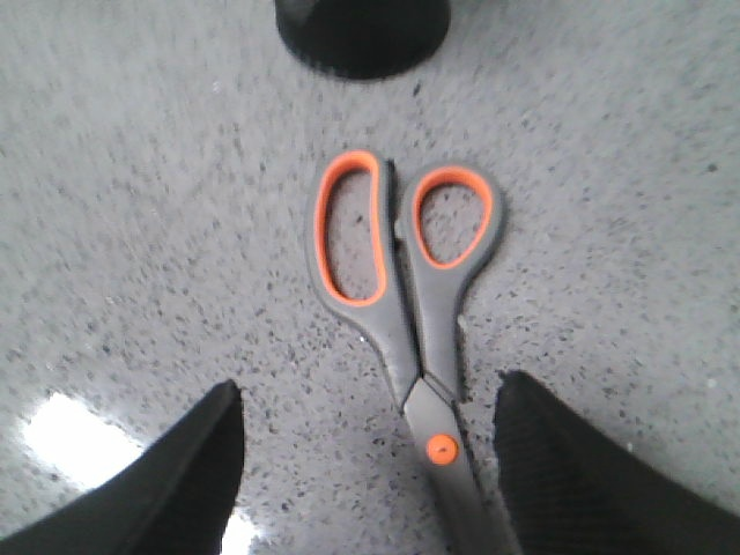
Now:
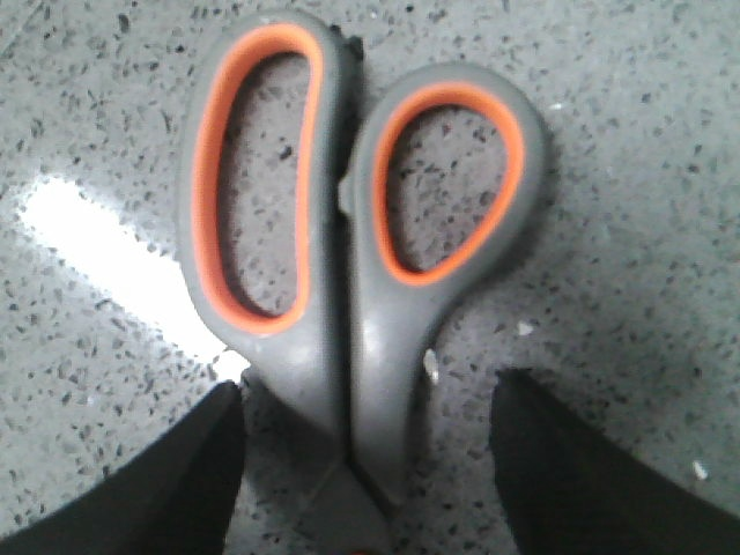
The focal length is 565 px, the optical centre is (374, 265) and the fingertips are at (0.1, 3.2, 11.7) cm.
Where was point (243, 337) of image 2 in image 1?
[349, 308]
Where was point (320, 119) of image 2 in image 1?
[380, 193]
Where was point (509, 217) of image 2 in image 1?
[489, 230]
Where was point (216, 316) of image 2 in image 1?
[332, 298]
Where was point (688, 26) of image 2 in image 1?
[563, 134]
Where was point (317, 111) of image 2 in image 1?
[377, 190]
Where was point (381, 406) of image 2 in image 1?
[437, 341]
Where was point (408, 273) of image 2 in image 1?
[440, 265]
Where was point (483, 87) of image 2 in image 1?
[463, 168]
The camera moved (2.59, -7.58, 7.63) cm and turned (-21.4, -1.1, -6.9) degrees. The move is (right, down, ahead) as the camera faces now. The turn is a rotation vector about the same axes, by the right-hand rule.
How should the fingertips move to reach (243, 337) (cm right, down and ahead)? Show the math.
Match in image 1: (349, 308)
Lens distortion: small
Corrected for the turn = (349, 308) rotated by (21.4, 1.1, 6.9) degrees = (367, 89)
Disparity in y = 89 - 337 = -248 px
Pixels from centre = 89 - 265 = -176 px
Depth = (focal length * move down - pixels from centre * move ahead) / disparity = (565 * (-7.58) - (-176) * 7.63) / (-248) = (-4282.7 - (-1342.88)) / (-248) = -2939.82 / (-248) = 11.9 cm
Right of the camera = (x - centre x) * depth / focal length = (243 - 374) * 11.9 / 565 = -2.8 cm
Down from the camera = (y - centre y) * depth / focal length = (337 - 265) * 11.9 / 565 = 1.5 cm
Offset = (right, down, depth) - fingertips = (-2.8, 1.5, 11.9) - (0.1, 3.2, 11.7) = (-2.9, -1.7, 0.2) cm
Would the fingertips close on that exact spot? maybe
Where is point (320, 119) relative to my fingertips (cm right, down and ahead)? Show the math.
Match in image 1: (380, 193)
Lens distortion: small
Corrected for the turn = (380, 193) rotated by (21.4, 1.1, 6.9) degrees = (416, -41)
Disparity in y = -41 - 119 = -160 px
Pixels from centre = -41 - 265 = -306 px
Depth = (focal length * move down - pixels from centre * move ahead) / disparity = (565 * (-7.58) - (-306) * 7.63) / (-160) = (-4282.7 - (-2334.78)) / (-160) = -1947.92 / (-160) = 12.2 cm
Right of the camera = (x - centre x) * depth / focal length = (320 - 374) * 12.2 / 565 = -1.2 cm
Down from the camera = (y - centre y) * depth / focal length = (119 - 265) * 12.2 / 565 = -3.2 cm
Offset = (right, down, depth) - fingertips = (-1.2, -3.2, 12.2) - (0.1, 3.2, 11.7) = (-1.3, -6.4, 0.5) cm
Would the fingertips close on that exact spot? no
